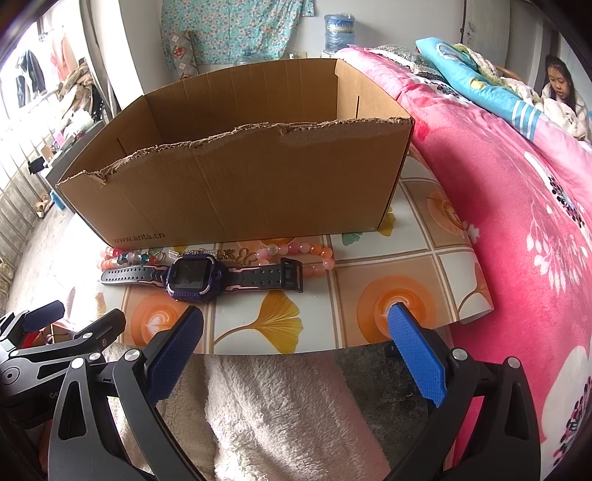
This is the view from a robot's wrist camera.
Depth reading at pixel column 284, row 219 in m?
Answer:
approx. 0.189 m
Guess how far pixel column 371, row 99 is from the lens. Use m.
Answer:
approx. 0.164 m
What's nearer the camera in this picture, pixel column 115, row 248 or pixel column 314, row 313?
Answer:
pixel column 314, row 313
Do you think pixel column 298, row 81 or pixel column 139, row 187 is closer to the camera?
Answer:
pixel column 139, row 187
What's the straight distance from pixel column 284, row 219 over to pixel column 371, row 99 in m?
Answer:
approx. 0.135 m
What's the depth of pixel column 345, row 232 in this frame in m?
Answer:
approx. 0.207 m
How far are pixel column 314, row 313 and pixel column 298, row 81 from each other in m?
Answer:
approx. 0.318 m
